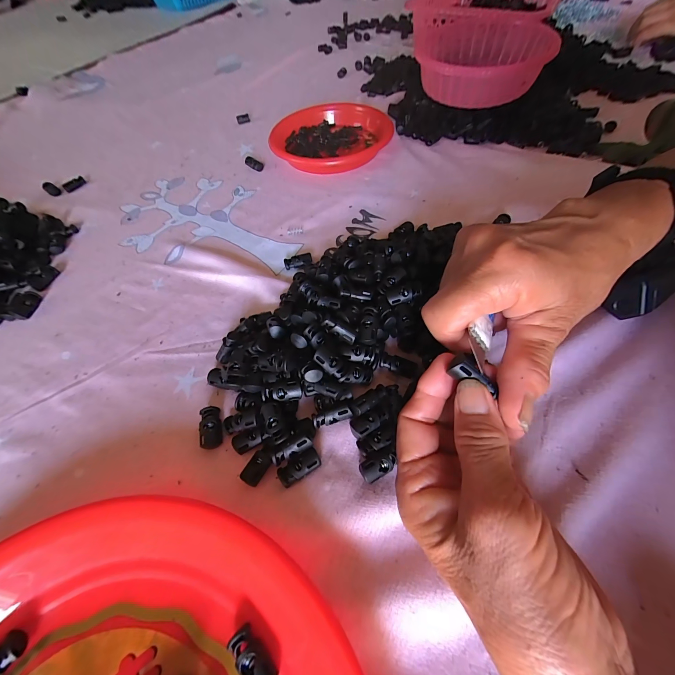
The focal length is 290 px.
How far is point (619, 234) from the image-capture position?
0.17 metres

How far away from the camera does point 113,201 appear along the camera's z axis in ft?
1.21

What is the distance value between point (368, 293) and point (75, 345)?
257mm

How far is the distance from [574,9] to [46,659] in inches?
43.16

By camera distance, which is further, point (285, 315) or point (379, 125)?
point (379, 125)

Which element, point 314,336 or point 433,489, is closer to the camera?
point 433,489

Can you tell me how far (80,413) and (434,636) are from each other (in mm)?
273

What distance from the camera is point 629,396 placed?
0.659ft

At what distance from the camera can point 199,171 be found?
396mm

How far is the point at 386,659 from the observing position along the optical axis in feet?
0.47

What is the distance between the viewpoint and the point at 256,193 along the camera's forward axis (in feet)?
1.19

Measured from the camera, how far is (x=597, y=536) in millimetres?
163

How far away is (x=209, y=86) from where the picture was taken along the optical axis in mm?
539

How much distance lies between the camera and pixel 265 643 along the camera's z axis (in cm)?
14.4

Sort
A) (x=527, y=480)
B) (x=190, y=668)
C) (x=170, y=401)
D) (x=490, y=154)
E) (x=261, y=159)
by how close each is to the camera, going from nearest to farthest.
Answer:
(x=190, y=668) → (x=527, y=480) → (x=170, y=401) → (x=490, y=154) → (x=261, y=159)

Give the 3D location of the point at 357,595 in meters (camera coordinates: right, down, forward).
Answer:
(0.011, 0.136, 0.154)

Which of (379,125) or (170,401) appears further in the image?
(379,125)

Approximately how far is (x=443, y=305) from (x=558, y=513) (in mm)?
136

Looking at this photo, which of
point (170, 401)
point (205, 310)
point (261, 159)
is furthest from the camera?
point (261, 159)

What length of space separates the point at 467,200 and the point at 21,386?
45.0cm

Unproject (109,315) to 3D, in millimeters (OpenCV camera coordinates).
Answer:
(-213, -21, 274)

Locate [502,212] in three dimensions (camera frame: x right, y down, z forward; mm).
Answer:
(173, -131, 307)

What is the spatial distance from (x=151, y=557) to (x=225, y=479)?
0.05 metres
